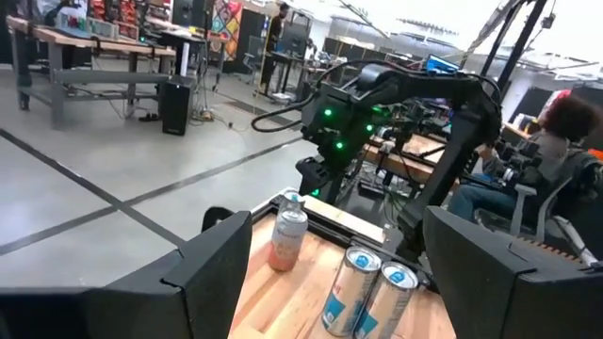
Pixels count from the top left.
**Question:** Which is closer to the camera if you compare the spot at pixel (148,201) and the spot at pixel (37,75)?
**Answer:** The spot at pixel (148,201).

**Question:** Let me know the depth of the spot at pixel (270,305). (in feet)
**Answer:** About 1.8 ft.

**Question:** The spot at pixel (385,192) nearer to the lens than the spot at pixel (326,21)?
**Answer:** Yes.

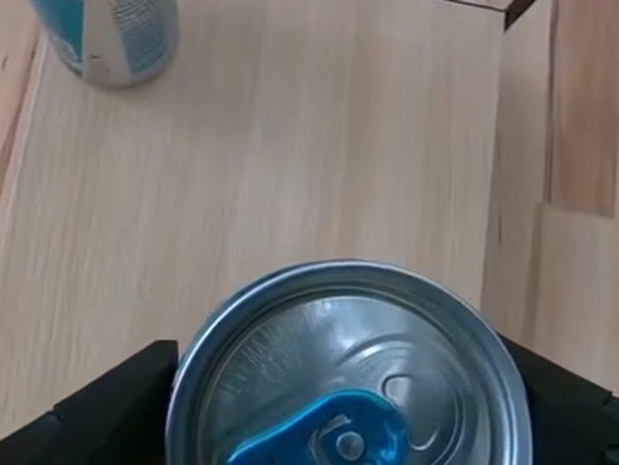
**Question:** Let me know the depth of the spot at pixel (219,432). (in feet)
**Answer:** About 0.3 ft.

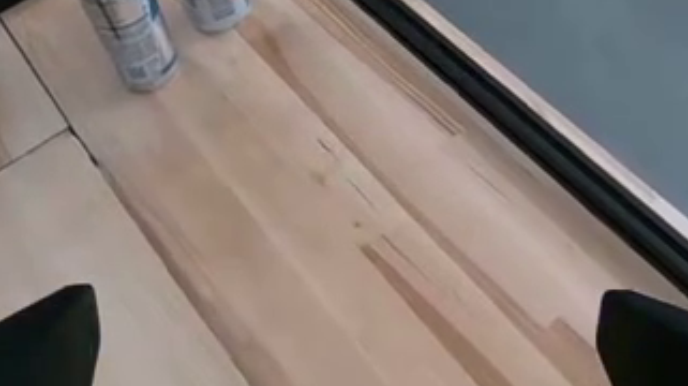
**Question:** Let me know the depth of the spot at pixel (138,61). (in feet)
**Answer:** About 1.8 ft.

